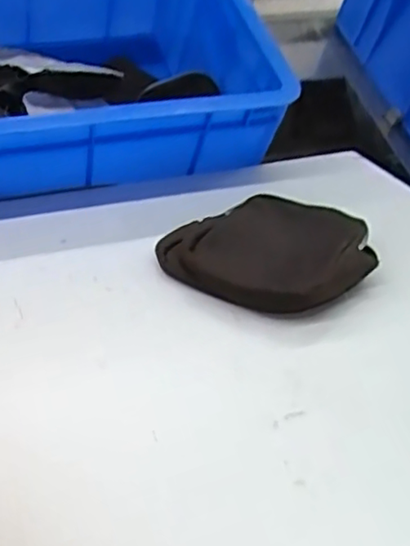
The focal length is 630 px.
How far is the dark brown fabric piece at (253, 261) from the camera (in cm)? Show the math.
Edge pixels: (169, 233), (366, 276)
Physical span ≈ 15.8 cm
Span in the image = √((366 − 169)² + (276 − 233)²) = 202 px
Distance from the camera = focal length × physical span / span in the image = 630 × 15.8 / 202 = 49.3 cm
